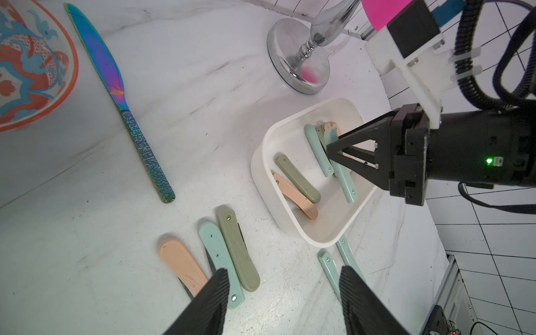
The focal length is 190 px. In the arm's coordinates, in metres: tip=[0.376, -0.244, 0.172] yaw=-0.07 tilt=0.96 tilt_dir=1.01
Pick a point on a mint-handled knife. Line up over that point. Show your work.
Mint-handled knife: at (101, 57)
Where the gripper would land: (203, 254)
Error right in the picture ~ -0.131 m
Error up in the picture ~ 0.188 m
Picture right, in the arm's axes = (cos(yaw), sin(yaw)) = (cos(-0.07), sin(-0.07)) = (0.998, -0.070)
Picture up, in the arm's axes = (-sin(yaw), cos(yaw)) = (0.070, 0.998)
Move = error right * picture right + error up * picture up = -0.131 * (0.998, -0.070) + 0.188 * (0.070, 0.998) = (-0.118, 0.197) m
Goal = tip + move = (0.376, -0.244) + (-0.118, 0.197) = (0.258, -0.047) m
Distance to move = sqrt((-0.118)**2 + 0.197**2) = 0.230 m
Lined up before moving (within 0.02 m)? 0.230 >= 0.02, so no
